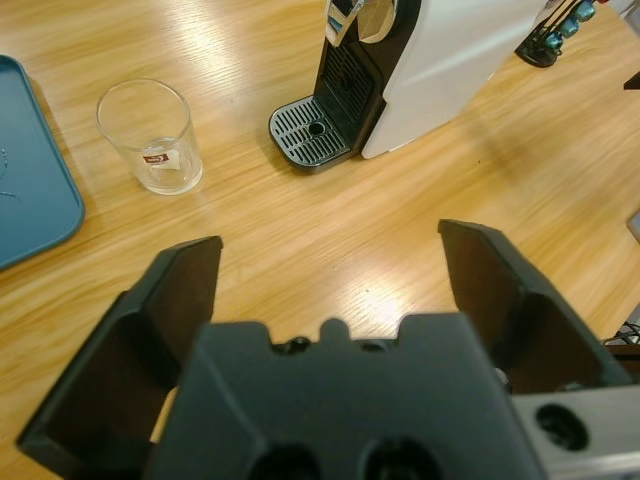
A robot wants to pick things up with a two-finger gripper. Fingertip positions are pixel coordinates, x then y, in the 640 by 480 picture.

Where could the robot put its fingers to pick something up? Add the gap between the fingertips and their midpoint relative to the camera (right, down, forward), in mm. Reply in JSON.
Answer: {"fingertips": [[98, 144], [199, 116]], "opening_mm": 90, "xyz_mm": [-162, -120, 272]}

